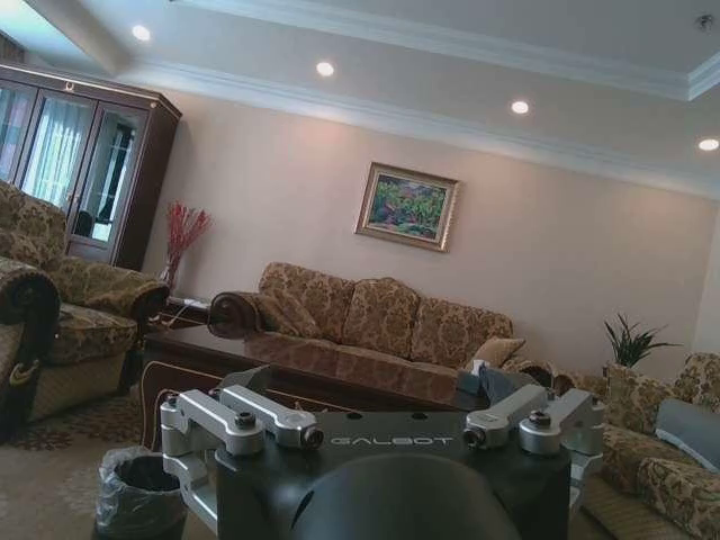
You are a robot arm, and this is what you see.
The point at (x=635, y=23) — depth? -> Around 241 cm.
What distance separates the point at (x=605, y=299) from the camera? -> Estimated at 367 cm.
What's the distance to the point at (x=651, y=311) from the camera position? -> 364 cm or so.
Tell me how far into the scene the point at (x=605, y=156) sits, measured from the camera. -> 374 cm.
